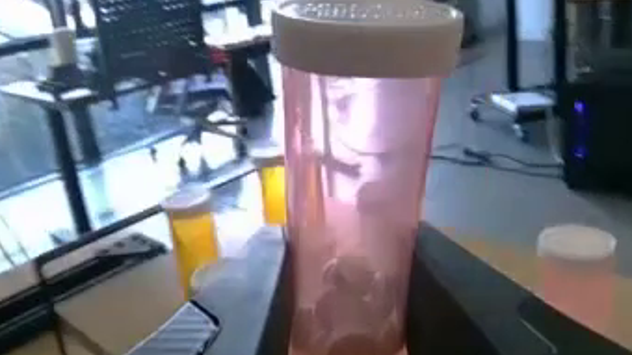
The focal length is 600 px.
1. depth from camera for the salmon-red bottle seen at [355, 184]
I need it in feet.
0.3
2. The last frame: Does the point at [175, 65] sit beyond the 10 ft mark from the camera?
no
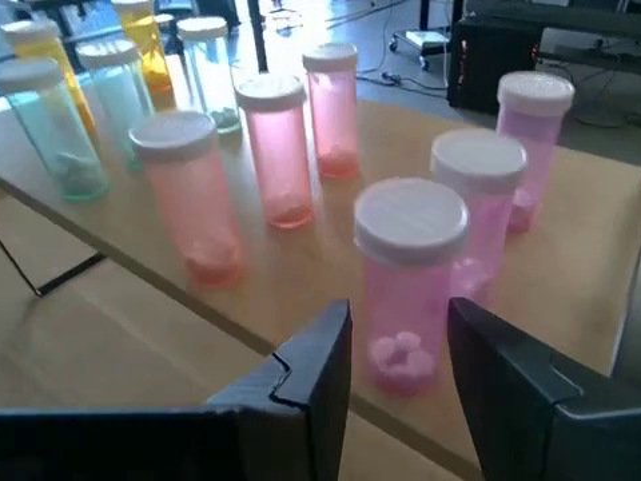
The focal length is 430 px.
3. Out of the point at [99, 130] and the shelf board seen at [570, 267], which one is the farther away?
point at [99, 130]
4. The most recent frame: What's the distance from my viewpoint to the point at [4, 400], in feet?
1.0
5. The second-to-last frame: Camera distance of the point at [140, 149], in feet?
12.6
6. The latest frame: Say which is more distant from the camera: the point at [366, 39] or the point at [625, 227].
point at [366, 39]
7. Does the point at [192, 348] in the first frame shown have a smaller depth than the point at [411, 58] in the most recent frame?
yes
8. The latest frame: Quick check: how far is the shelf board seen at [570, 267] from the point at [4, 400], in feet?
1.2
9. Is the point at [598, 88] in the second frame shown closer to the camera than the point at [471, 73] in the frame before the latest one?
yes
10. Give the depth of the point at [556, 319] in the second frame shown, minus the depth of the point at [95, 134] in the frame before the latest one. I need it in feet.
-11.3
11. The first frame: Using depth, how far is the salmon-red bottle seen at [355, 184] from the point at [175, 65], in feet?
7.9
